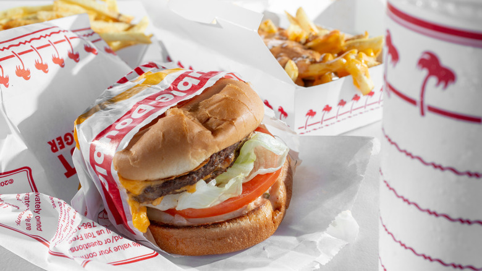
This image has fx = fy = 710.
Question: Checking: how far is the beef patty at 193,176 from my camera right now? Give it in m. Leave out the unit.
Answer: 0.447

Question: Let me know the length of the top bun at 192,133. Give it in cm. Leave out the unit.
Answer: 10.0

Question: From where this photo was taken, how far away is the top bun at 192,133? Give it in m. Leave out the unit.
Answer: 0.444

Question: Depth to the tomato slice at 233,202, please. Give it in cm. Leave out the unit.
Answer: 45.8

